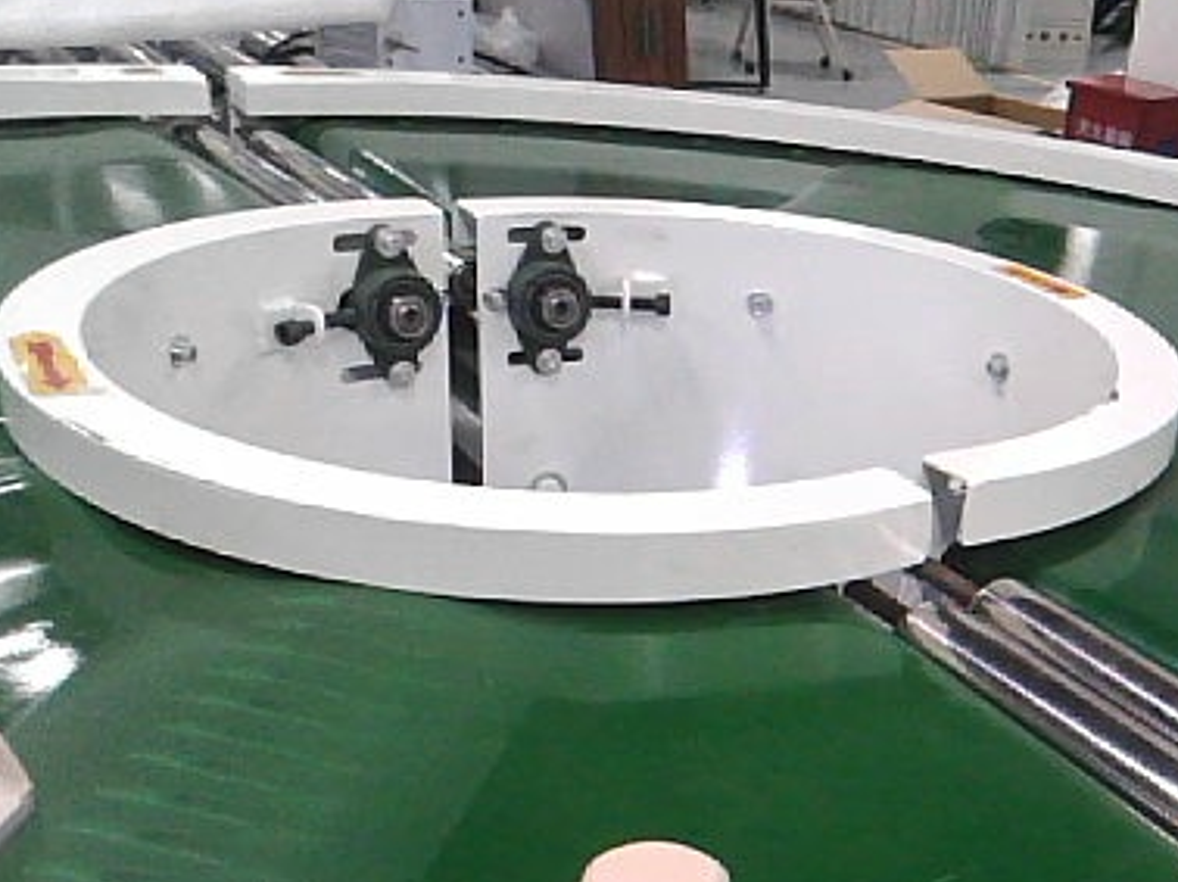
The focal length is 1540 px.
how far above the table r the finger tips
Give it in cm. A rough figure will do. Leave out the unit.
21
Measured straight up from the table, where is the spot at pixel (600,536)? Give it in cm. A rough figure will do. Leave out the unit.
4
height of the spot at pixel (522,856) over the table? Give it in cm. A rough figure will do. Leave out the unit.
0
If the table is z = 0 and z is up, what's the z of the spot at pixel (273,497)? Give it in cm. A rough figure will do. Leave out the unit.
4
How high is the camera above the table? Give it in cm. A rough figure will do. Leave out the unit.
29
